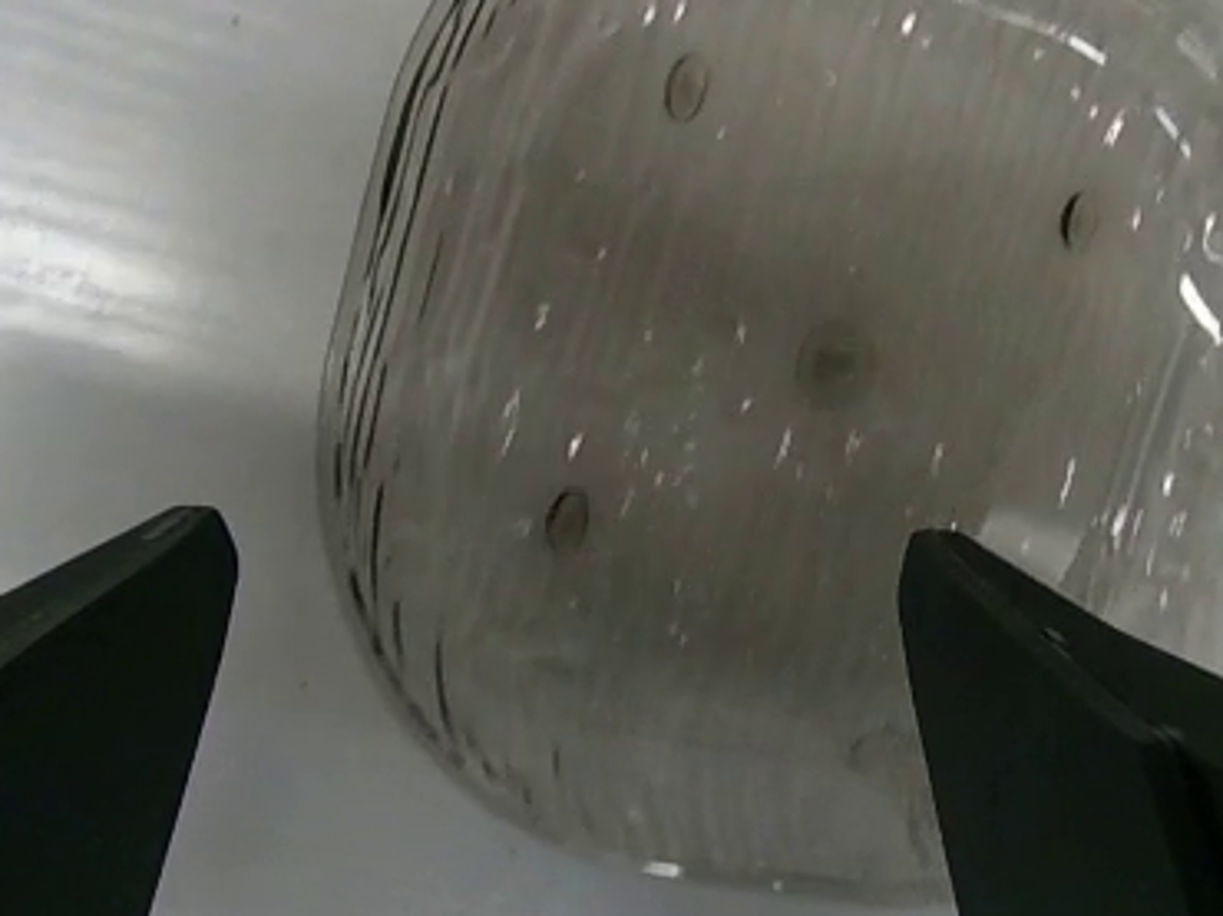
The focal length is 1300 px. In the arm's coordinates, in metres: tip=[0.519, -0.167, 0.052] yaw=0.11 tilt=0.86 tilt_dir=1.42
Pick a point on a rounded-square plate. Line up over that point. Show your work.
Rounded-square plate: pixel (844, 325)
Where the gripper would land: (502, 507)
Offset right in the image ≈ 0.050 m
Offset up in the image ≈ 0.026 m
Image right, in the arm's axes = (cos(yaw), sin(yaw)) = (cos(0.11), sin(0.11)) = (0.994, 0.110)
Image up, in the arm's axes = (-sin(yaw), cos(yaw)) = (-0.110, 0.994)
Move = offset right × image right + offset up × image up = 0.050 × (0.994, 0.110) + 0.026 × (-0.110, 0.994) = (0.047, 0.031) m
Goal = tip + move = (0.519, -0.167) + (0.047, 0.031) = (0.566, -0.136) m
Distance to move = √(0.047² + 0.031²) = 0.056 m
Lined up before the move (within 0.02 m)? 0.056 ≥ 0.02, so no
